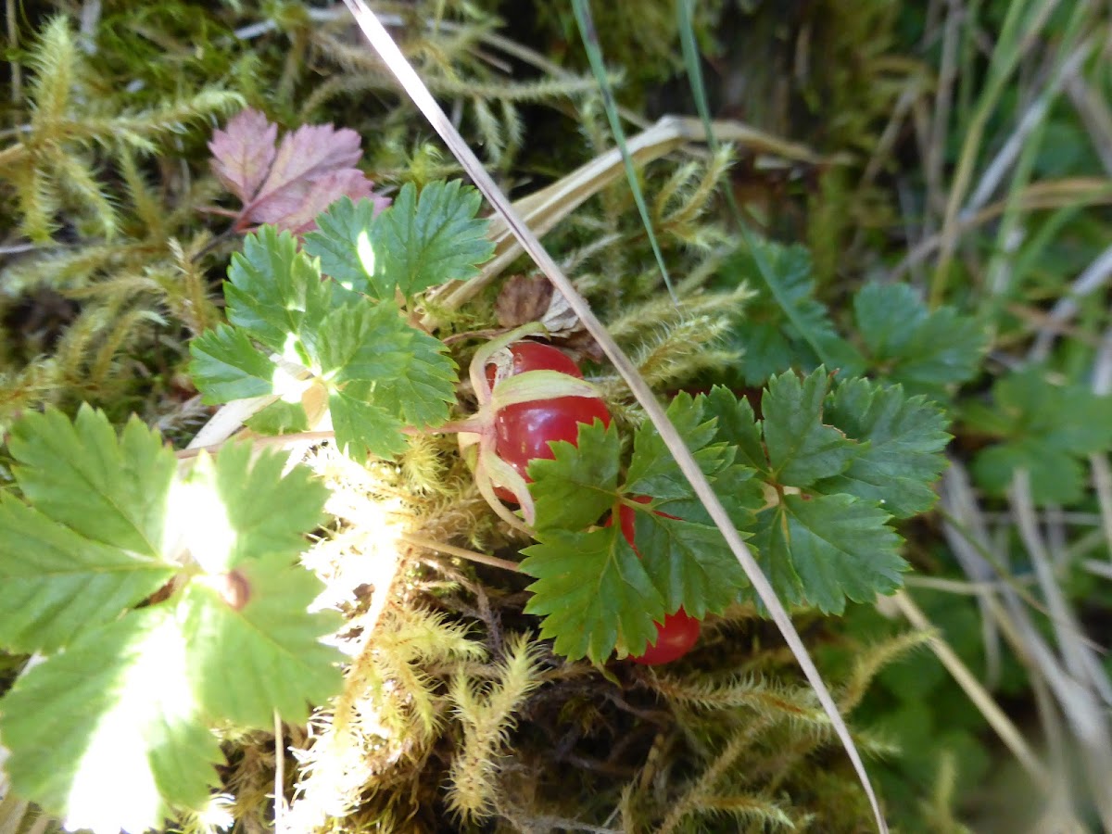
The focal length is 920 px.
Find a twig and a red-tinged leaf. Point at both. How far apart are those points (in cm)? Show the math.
Twig: at (975, 690), depth ≈ 11.0 cm
Red-tinged leaf: at (287, 170), depth ≈ 9.4 cm
Offset in the image plane ≈ 9.7 cm
Depth offset = 11.0 - 9.4 = 1.6 cm
Distance = √(offset in the image plane² + depth offset²) = √(9.7² + 1.6²) = 9.8 cm
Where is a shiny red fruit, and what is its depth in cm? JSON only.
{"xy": [673, 623], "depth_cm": 8.3}
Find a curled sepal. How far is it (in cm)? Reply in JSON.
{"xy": [538, 388], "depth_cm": 7.9}
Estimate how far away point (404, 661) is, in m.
0.08
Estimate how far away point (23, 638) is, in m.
0.07
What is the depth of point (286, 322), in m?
0.08
